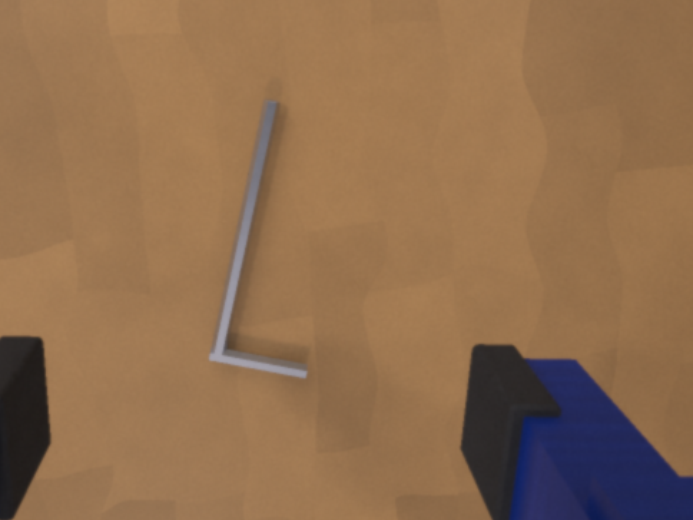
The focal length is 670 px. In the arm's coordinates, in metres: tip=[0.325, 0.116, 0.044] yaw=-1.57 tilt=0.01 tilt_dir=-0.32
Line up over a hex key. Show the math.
Hex key: pixel (242, 255)
Going straight down, the gripper lands at: (259, 254)
Gap right in the picture ≈ -0.004 m
Gap up in the picture ≈ 0.001 m
Picture right, in the arm's axes = (cos(yaw), sin(yaw)) = (cos(-1.57), sin(-1.57)) = (0.001, -1.000)
Picture up, in the arm's axes = (-sin(yaw), cos(yaw)) = (1.000, 0.001)
Move = gap right × picture right + gap up × picture up = -0.004 × (0.001, -1.000) + 0.001 × (1.000, 0.001) = (0.001, 0.004) m
New position = tip + move = (0.325, 0.116) + (0.001, 0.004) = (0.326, 0.120) m
Length of the move = √(0.001² + 0.004²) = 0.004 m
Lined up before moving (within 0.02 m)? 0.004 < 0.02, so yes
